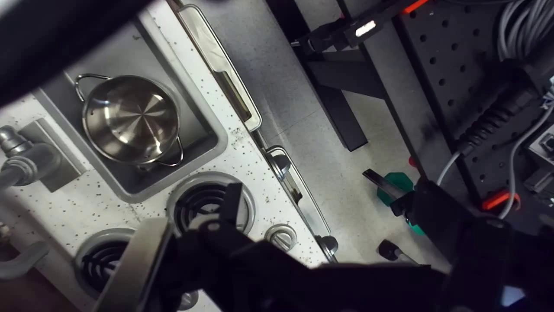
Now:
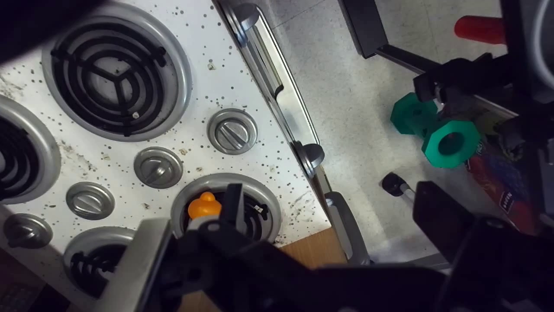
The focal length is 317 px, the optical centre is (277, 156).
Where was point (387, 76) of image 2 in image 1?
[369, 162]
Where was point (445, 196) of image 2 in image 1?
on the gripper
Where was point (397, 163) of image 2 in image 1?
[388, 231]
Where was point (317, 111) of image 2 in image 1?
[316, 194]
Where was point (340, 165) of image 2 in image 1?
[341, 238]
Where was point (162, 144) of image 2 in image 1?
hidden
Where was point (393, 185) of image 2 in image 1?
[388, 251]
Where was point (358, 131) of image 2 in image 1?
[352, 207]
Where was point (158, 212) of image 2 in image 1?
hidden
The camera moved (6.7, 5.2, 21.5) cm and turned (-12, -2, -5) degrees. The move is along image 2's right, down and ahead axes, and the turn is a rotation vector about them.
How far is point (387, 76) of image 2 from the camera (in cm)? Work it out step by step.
In image 1: (369, 162)
Lens distortion: small
Corrected for the turn = (369, 162) rotated by (12, 2, 5) degrees = (385, 103)
Parallax in y = 103 - 76 = 27 px
Pixels from centre = 103 - 156 = -53 px
Depth = (focal length × move down - pixels from centre × move ahead) / parallax = (317 × 5.2 - (-53) × 21.5) / 27 = (1648.4 - (-1139.5)) / 27 = 2787.9 / 27 = 103.3 cm
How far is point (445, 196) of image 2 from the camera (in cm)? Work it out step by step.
In image 1: it moves with the camera, so can't triangulate
Estimated depth ≈ 13.7 cm
